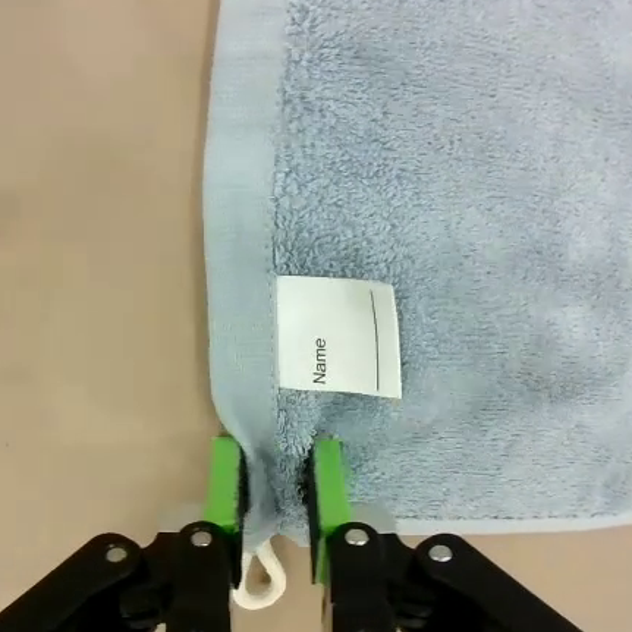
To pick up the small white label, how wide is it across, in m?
0.032 metres
